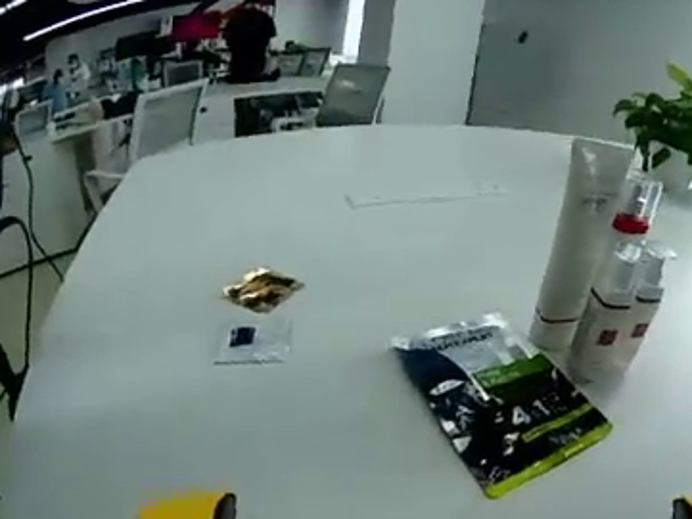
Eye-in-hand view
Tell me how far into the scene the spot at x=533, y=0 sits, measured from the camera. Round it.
It's 2.7m away.

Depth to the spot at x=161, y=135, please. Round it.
Roughly 1.6m.

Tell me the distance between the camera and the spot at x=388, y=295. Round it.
Approximately 0.4m.

